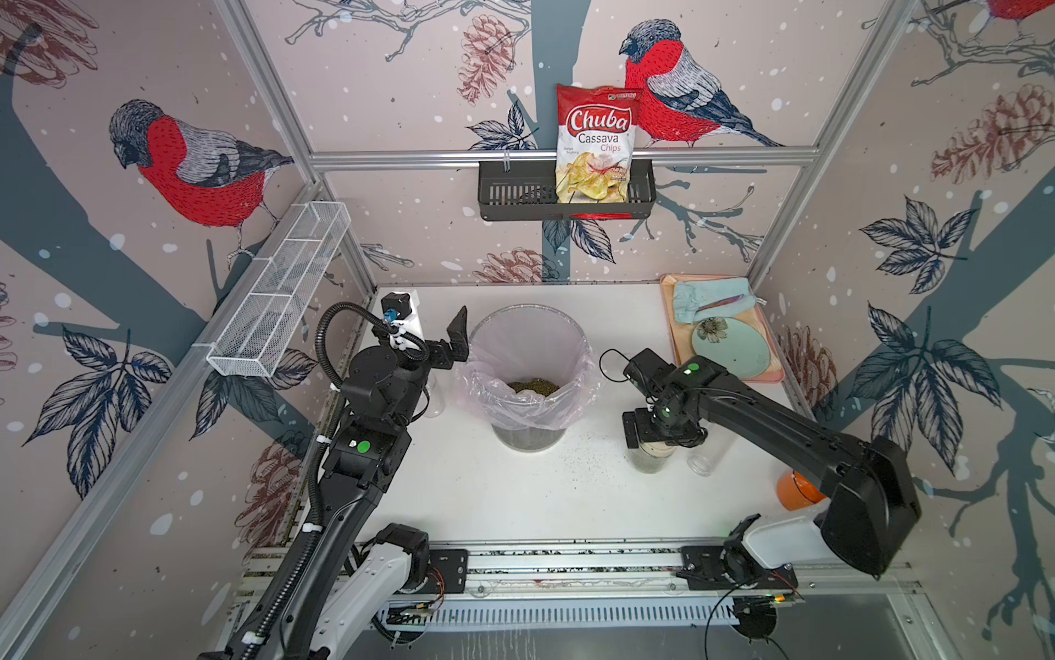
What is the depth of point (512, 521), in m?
0.80
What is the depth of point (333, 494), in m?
0.46
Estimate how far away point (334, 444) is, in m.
0.51
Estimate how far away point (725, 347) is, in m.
1.06
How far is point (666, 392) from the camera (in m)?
0.59
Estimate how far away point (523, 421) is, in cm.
71.9
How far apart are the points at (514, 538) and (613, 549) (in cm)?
19.6
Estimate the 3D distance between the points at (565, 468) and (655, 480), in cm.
19.4
